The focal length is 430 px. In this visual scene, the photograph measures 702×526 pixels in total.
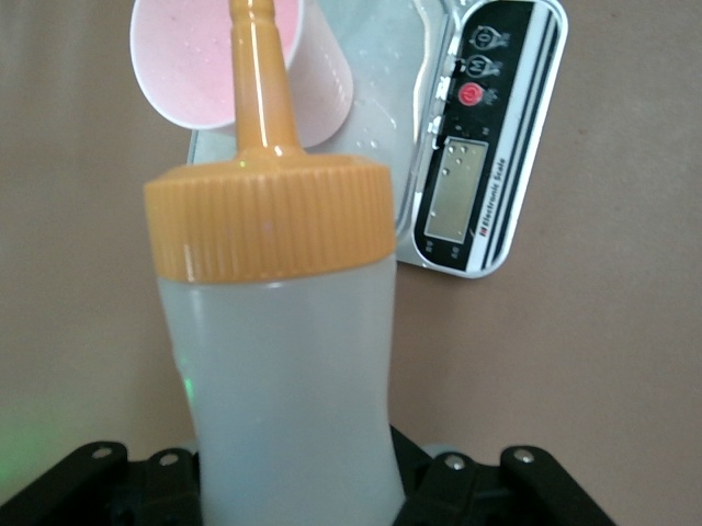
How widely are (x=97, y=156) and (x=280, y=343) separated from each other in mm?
350

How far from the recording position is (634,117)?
0.217m

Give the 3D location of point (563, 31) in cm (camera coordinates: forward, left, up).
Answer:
(21.1, -10.5, 11.7)

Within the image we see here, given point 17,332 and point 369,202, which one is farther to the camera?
point 17,332

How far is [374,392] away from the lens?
0.216 m

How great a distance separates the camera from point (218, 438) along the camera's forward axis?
0.079m

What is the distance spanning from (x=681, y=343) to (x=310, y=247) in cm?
23.3

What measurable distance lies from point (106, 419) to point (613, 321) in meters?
0.383

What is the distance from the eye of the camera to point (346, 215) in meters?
0.070

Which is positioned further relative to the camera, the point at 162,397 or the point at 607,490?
the point at 162,397

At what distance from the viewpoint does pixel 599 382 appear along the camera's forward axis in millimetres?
229

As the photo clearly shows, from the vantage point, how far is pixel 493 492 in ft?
0.324

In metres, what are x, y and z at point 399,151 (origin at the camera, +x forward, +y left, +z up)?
(0.222, -0.024, 0.059)

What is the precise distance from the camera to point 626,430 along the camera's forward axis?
22.6 cm

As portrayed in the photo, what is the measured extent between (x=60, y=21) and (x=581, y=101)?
39.9 cm

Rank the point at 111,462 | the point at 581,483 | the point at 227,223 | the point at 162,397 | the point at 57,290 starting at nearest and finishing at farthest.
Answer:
the point at 227,223 → the point at 111,462 → the point at 581,483 → the point at 162,397 → the point at 57,290

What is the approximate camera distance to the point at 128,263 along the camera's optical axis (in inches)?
13.23

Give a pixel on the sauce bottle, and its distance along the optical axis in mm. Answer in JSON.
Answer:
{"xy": [280, 351], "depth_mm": 70}
